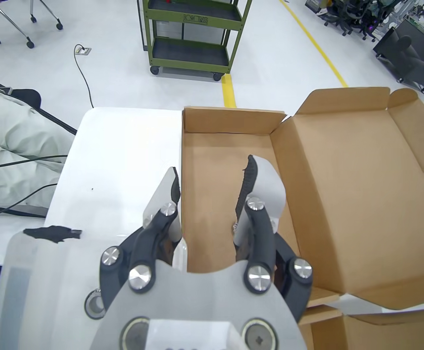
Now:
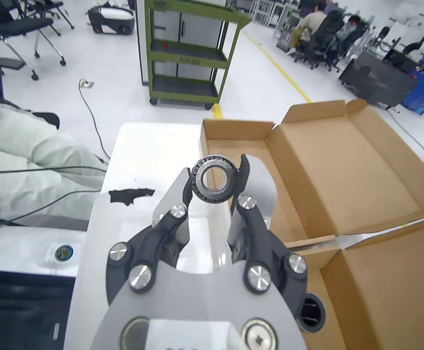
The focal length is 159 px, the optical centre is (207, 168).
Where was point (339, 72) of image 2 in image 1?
[374, 41]
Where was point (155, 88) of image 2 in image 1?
[156, 54]
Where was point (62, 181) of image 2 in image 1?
[37, 173]
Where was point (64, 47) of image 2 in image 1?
[62, 8]
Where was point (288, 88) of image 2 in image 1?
[313, 57]
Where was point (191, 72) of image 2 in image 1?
[198, 34]
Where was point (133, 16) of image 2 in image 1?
out of view
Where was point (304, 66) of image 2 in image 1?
[335, 31]
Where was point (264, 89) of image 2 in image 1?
[284, 57]
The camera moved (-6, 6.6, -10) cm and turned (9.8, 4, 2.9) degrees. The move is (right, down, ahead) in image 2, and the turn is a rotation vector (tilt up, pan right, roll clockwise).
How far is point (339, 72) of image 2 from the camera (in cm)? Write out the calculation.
Match in image 1: (374, 41)
Lens distortion: too large to triangulate
Depth by eye ≈ 308.5 cm
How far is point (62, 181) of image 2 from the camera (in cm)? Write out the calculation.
Match in image 1: (37, 173)
Lens distortion: too large to triangulate
Depth by eye ≈ 49.4 cm
